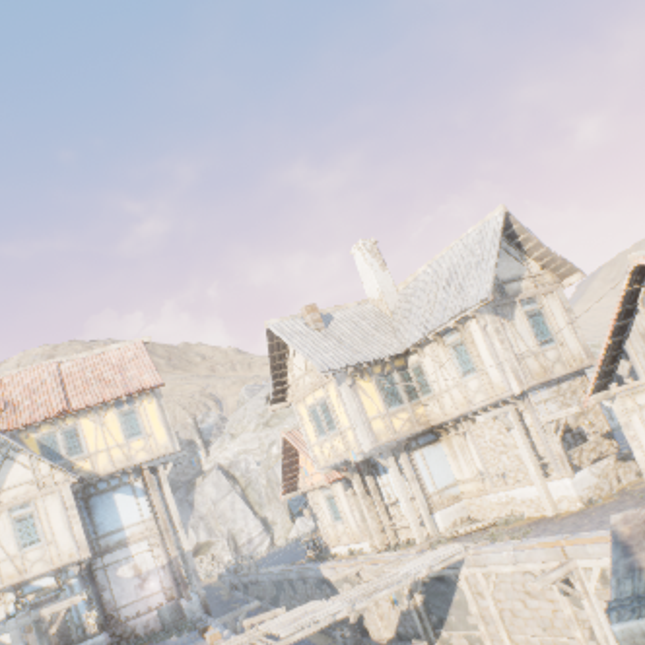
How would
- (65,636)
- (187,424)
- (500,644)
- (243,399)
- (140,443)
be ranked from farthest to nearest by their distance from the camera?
(243,399) > (187,424) > (140,443) > (65,636) > (500,644)

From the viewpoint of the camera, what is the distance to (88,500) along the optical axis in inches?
1003

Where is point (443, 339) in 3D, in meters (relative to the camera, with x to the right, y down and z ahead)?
(4.23, 0.72, 22.00)

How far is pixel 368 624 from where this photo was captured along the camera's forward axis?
23.8 metres

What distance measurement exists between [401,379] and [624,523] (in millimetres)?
20818

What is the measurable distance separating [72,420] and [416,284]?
609 inches

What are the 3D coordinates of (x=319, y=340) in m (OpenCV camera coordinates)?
(-0.15, 0.85, 23.64)

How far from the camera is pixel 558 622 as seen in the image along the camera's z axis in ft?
51.9

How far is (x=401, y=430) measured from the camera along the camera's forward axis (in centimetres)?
2266

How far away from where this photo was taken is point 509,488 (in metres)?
21.4

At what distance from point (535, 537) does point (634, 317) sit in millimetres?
6602

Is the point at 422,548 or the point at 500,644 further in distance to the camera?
the point at 422,548

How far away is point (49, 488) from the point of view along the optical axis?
24349 millimetres

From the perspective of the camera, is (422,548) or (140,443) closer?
(422,548)

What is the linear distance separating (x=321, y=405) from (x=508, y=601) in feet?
31.7

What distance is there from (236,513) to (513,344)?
1846 inches

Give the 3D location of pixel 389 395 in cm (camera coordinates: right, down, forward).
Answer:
(246, 285, 2306)

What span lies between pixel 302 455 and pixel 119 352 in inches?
393

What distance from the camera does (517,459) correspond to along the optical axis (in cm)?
2095

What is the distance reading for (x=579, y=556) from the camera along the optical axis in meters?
14.8

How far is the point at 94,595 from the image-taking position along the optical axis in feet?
79.6

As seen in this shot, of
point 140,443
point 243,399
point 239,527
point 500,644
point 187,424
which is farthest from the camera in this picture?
point 243,399

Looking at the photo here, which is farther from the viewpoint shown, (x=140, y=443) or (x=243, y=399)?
(x=243, y=399)
